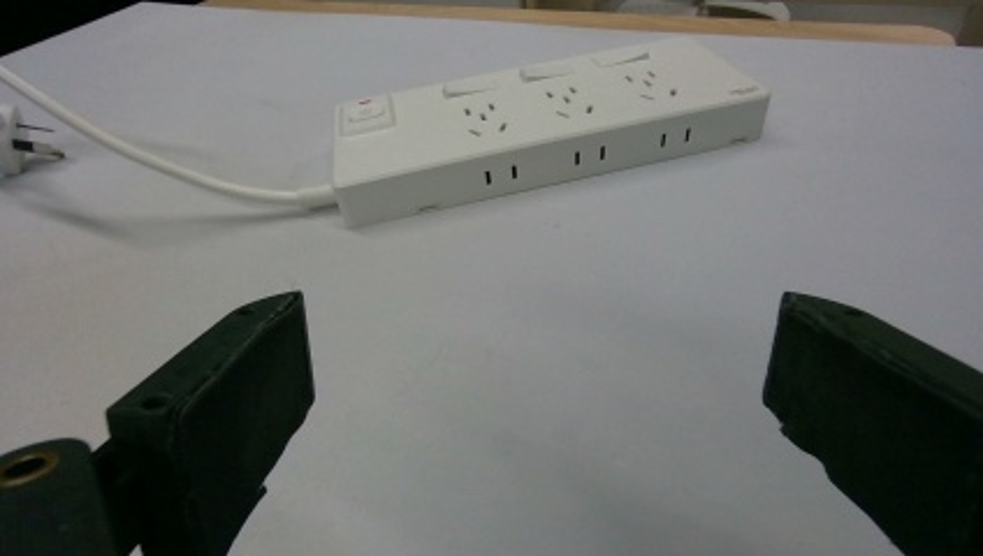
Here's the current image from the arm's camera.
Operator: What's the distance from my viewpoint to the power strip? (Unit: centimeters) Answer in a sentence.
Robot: From the viewpoint of this photo, the power strip is 23.8 centimeters away.
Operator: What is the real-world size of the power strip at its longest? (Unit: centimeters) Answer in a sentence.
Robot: The maximum extent of the power strip is roughly 20.7 centimeters.
